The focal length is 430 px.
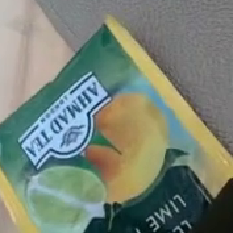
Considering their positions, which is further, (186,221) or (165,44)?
(165,44)

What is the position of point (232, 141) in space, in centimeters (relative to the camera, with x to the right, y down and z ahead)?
(3.1, 0.7, 10.9)

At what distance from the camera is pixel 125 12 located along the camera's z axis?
0.452 feet

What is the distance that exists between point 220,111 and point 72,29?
5.9 centimetres

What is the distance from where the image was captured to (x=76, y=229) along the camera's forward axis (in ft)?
0.396

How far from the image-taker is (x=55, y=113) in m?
0.132

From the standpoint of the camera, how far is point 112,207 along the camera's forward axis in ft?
0.383

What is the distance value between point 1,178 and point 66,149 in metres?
0.024

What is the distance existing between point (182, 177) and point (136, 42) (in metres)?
0.042

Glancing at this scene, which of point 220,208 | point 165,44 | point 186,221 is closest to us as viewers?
point 220,208

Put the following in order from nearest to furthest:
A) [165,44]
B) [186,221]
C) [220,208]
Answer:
[220,208], [186,221], [165,44]

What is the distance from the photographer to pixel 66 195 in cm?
12.5

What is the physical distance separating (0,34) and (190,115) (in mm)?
84

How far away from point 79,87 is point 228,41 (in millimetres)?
45

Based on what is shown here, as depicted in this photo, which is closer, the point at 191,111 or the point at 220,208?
the point at 220,208

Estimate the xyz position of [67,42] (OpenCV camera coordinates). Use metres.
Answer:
(-0.015, -0.024, 0.147)

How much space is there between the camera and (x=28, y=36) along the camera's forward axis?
15.8 cm

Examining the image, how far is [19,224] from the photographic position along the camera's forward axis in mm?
131

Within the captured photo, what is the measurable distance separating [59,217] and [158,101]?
0.042m

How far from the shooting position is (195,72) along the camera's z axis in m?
0.120

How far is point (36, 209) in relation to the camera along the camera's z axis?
12.9 cm

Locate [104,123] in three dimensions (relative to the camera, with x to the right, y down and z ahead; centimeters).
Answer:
(-0.3, 0.2, 12.4)
